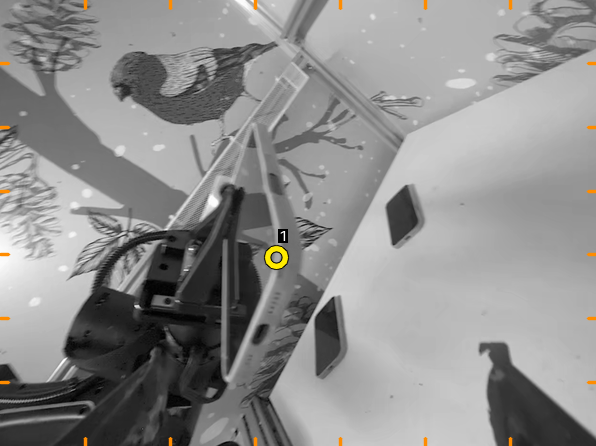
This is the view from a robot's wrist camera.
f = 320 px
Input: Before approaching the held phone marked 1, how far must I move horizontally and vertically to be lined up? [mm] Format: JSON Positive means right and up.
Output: {"right_mm": -18, "up_mm": 11}
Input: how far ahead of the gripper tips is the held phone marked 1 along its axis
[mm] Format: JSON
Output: {"result_mm": 37}
